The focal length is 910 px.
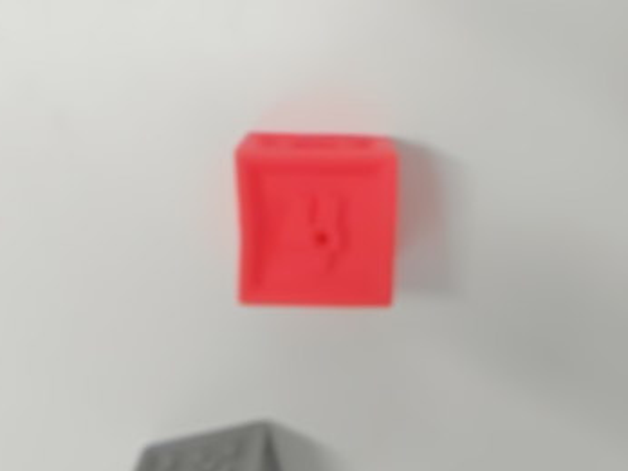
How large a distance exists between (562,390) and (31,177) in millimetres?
228

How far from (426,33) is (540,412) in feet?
0.524

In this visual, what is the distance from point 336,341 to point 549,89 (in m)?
0.128

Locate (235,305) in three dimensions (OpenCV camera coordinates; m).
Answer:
(-0.032, 0.028, 0.367)

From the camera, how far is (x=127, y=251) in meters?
0.363

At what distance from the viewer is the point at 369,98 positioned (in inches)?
13.75

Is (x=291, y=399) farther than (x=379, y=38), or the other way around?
(x=291, y=399)

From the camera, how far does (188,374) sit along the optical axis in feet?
1.225

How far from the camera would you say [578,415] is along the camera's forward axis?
1.228 feet

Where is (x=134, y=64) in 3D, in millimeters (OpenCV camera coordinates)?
(-67, -63, 349)

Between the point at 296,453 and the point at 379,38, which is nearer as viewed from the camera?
the point at 379,38

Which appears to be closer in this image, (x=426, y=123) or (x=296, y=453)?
(x=426, y=123)

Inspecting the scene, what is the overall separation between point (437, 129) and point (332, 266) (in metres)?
0.077

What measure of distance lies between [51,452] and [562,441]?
21.5 centimetres

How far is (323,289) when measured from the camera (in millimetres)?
311

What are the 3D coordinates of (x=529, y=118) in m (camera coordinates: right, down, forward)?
(0.082, -0.044, 0.350)

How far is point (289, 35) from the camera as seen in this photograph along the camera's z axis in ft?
1.133

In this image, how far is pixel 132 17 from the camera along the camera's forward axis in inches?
13.60

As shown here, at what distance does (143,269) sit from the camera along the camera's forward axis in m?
0.365

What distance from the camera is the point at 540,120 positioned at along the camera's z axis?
350 mm

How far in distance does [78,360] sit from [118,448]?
1.64 inches
